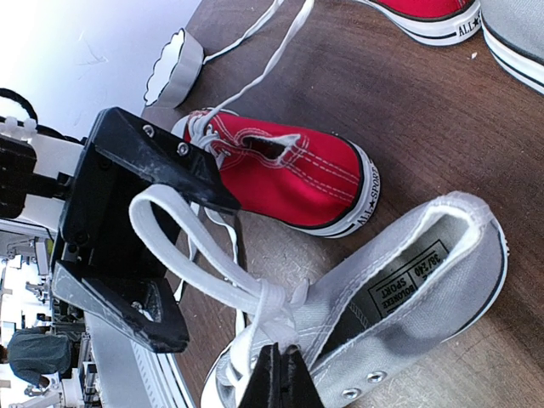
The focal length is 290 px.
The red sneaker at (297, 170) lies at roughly 0.131 m from the camera.
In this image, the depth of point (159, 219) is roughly 0.152 m.
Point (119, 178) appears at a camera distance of 0.134 m.
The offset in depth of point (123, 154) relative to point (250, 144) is -0.077 m.
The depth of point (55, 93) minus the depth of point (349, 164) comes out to 0.365 m.
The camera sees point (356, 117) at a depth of 0.192 m.
